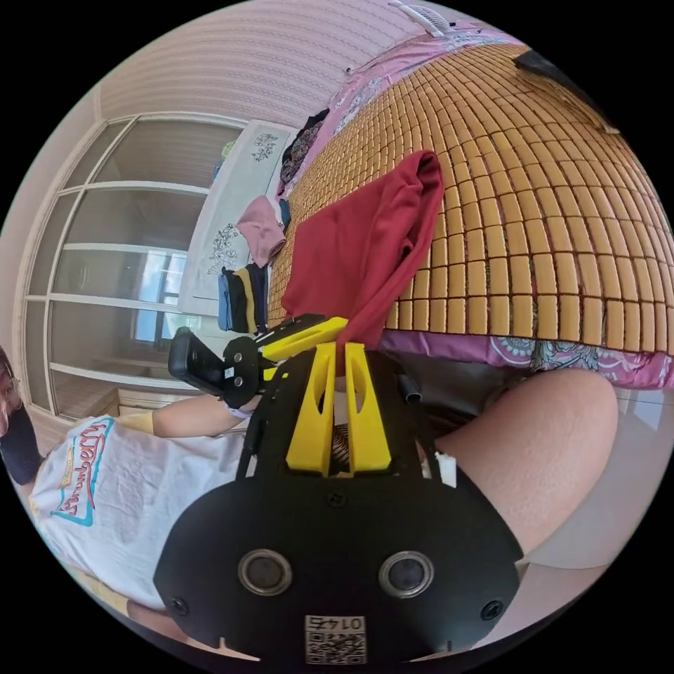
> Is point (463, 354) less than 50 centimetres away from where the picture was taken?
Yes
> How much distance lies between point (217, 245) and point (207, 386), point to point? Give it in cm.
Roughly 144.7 centimetres
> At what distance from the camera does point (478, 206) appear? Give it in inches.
Roughly 6.7 inches
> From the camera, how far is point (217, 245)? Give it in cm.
Roughly 116.1 centimetres
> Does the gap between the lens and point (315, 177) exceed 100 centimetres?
No
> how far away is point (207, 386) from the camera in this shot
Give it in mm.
Roughly 167 millimetres
